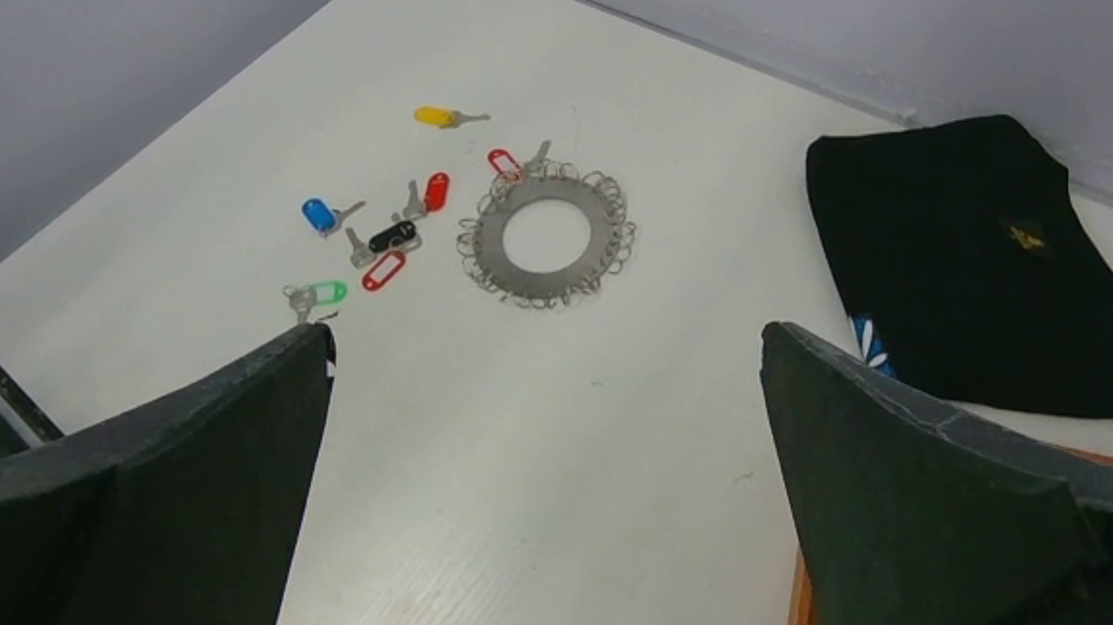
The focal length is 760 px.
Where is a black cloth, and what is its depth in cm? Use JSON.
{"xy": [979, 296], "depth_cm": 59.9}
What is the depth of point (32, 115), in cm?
80.2
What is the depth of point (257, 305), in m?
0.713
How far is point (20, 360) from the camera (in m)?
0.712
